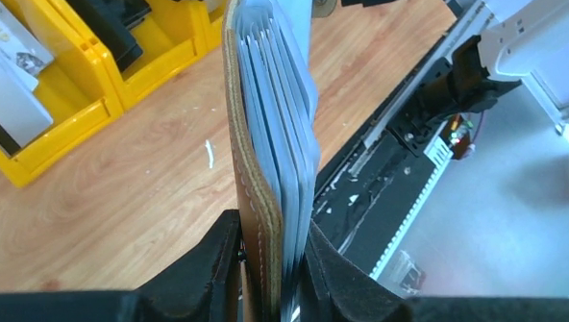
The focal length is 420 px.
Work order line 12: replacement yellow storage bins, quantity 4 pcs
- I'm trying to tell which is farther from the camera, the point at x=284, y=101 or pixel x=350, y=127.
- Pixel x=350, y=127.
- Would you say pixel x=504, y=256 lies more than 100 centimeters from where the camera is? Write 1 for yes and 0 for no.
- 0
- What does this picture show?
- A black gripper holds a brown-edged item with light blue layers above a wooden surface, with yellow bins at the upper left and robot hardware on the right.
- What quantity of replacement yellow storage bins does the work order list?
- 4 pcs
- I'd like the distance from the camera to pixel x=64, y=58.
- Roughly 39.4 centimeters.
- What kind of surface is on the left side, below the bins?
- A light brown wood-look surface
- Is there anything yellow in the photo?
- Yes, there are yellow bins at the upper left.
